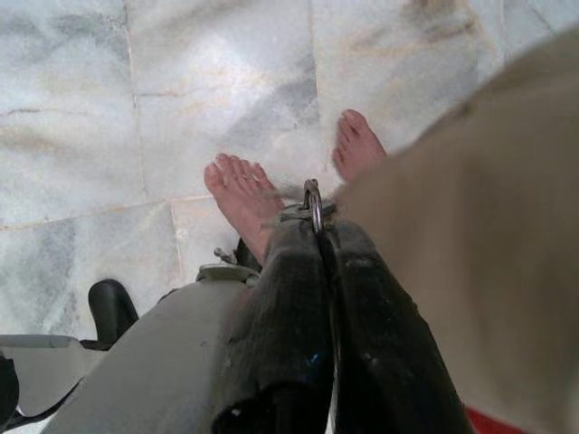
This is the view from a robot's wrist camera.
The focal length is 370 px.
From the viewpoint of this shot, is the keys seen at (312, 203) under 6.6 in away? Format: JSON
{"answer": true}
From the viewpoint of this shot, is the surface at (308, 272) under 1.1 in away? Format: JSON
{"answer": false}
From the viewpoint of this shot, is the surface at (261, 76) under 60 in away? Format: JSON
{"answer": true}
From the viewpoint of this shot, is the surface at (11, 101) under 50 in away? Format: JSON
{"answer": true}
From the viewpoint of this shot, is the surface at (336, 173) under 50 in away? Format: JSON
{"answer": true}
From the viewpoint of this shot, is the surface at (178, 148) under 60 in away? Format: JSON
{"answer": true}
